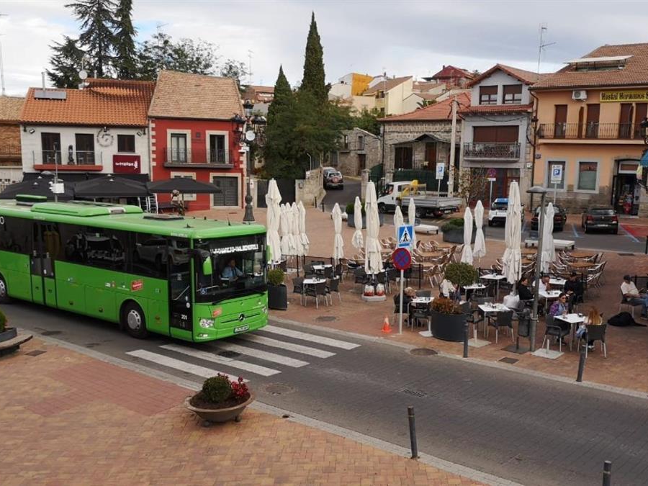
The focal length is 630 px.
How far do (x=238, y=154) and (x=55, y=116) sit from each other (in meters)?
11.8

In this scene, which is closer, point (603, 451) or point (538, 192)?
point (603, 451)

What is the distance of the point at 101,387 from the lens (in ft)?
38.9

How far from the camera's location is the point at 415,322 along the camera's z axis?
16.2 meters

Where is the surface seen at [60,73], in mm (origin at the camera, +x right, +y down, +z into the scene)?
(-23401, -15057, 57355)

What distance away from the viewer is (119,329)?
16021 millimetres

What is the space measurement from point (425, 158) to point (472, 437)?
150 ft

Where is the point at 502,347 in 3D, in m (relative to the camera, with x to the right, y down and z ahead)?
(4.12, 2.41, 14.26)

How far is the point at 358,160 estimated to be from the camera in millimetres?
68960

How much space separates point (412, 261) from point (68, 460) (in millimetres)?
14209

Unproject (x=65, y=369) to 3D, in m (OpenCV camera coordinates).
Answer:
(-5.14, 2.52, 12.83)

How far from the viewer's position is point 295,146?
164 feet

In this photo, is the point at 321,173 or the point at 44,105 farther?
the point at 321,173

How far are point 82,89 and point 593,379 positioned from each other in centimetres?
4160

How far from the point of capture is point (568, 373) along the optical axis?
12.4 meters

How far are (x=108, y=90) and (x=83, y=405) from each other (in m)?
38.0

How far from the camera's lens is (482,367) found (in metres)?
12.9

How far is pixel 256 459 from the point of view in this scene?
888 centimetres

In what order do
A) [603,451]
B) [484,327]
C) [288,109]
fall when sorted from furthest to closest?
[288,109] → [484,327] → [603,451]

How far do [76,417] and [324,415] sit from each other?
403 centimetres

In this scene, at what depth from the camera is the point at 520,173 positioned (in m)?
44.3

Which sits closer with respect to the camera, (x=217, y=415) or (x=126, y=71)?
(x=217, y=415)

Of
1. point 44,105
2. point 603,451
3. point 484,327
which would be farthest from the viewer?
point 44,105
